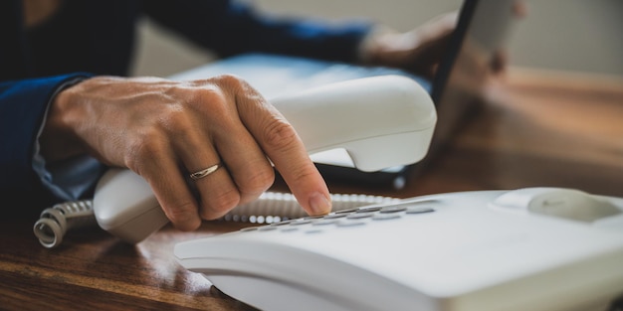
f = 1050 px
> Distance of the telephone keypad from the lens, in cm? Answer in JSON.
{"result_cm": 50.9}
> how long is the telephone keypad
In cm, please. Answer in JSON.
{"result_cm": 9.5}
